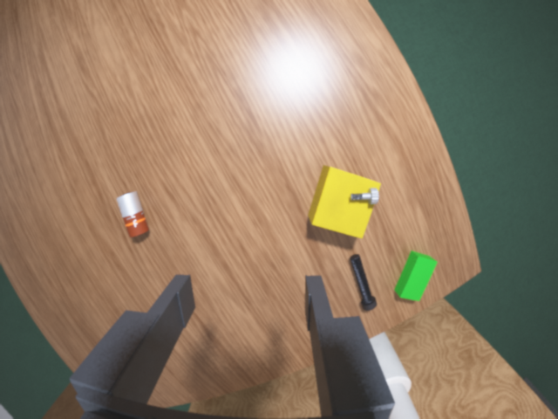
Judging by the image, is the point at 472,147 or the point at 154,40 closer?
the point at 154,40

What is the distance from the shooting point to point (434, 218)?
1.269 ft

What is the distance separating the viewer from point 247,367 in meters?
0.445

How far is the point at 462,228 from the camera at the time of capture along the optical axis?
390 mm

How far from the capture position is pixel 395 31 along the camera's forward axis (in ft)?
2.894

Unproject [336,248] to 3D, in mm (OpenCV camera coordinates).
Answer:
(83, 57, 397)

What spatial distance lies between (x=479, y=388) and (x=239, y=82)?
73.6 centimetres

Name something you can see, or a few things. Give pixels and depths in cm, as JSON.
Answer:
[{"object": "battery", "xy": [132, 214], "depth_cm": 35.7}, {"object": "box", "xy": [339, 203], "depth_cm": 32.7}, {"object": "bolt", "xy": [368, 195], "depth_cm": 31.1}, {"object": "block", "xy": [415, 276], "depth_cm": 37.6}]

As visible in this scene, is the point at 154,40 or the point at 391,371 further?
the point at 391,371

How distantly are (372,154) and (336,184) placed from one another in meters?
0.092

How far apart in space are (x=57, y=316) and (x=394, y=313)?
682 mm

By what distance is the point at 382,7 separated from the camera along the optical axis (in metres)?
0.860

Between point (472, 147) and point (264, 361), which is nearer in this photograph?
point (264, 361)

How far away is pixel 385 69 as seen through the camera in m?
0.343

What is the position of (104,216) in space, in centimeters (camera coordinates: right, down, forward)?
(-28.4, 1.2, 39.0)

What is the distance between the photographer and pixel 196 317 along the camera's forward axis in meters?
0.423

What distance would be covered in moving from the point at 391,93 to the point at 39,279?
0.739 m

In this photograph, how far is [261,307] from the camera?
41.8cm
